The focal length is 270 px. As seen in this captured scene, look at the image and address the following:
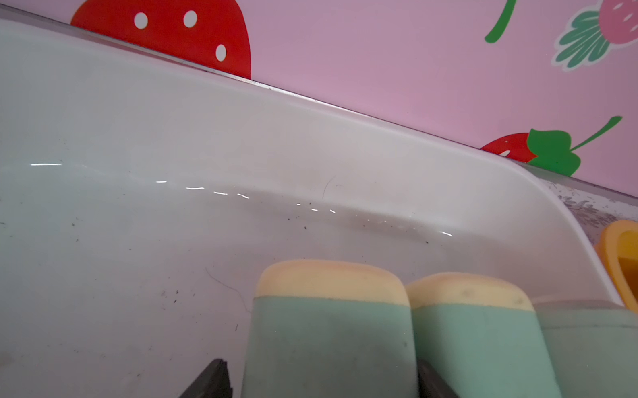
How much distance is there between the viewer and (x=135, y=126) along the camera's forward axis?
152mm

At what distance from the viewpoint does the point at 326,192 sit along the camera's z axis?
0.190 metres

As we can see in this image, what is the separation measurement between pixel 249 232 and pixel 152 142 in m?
0.074

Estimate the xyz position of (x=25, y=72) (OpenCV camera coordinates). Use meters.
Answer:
(-0.133, -0.054, 0.127)

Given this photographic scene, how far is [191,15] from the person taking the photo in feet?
0.813

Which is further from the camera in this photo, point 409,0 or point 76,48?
point 409,0

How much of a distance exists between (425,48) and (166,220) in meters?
0.256

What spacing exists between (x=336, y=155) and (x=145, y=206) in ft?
0.394

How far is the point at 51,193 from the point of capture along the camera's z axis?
15.5cm

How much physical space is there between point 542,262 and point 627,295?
39 millimetres

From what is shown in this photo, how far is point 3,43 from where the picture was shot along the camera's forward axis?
120 mm

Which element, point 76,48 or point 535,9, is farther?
point 535,9

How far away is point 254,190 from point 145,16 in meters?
0.193

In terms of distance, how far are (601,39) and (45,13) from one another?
1.610ft

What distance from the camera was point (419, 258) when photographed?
0.654ft

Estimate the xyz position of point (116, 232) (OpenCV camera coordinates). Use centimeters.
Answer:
(-11.5, 1.8, 15.4)

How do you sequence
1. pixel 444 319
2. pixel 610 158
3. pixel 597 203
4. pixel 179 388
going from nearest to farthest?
pixel 444 319 < pixel 179 388 < pixel 597 203 < pixel 610 158

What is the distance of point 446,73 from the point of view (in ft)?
0.898

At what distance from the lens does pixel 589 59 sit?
0.255 metres

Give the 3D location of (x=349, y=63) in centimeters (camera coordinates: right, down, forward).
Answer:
(3.0, -12.4, 27.1)

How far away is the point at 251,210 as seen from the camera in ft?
0.602

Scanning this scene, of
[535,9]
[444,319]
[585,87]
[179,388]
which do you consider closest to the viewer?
[444,319]
